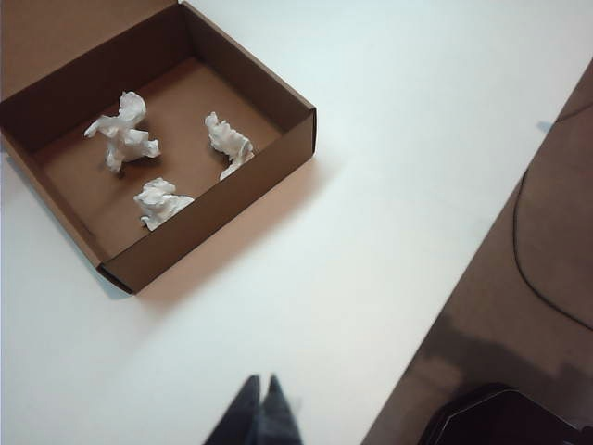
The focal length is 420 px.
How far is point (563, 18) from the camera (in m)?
0.475
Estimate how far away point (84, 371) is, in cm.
31.5
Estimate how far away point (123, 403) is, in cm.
30.5
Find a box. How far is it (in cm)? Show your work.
Location: (72, 55)
Edge pixels: (29, 178), (220, 31)
Size in the image = sqrt((220 - 29)**2 + (178 - 31)**2) = 241 px
True size ~ 20.3 cm
Depth = focal length * true size / size in the image = 420 * 20.3 / 241 = 35.4 cm
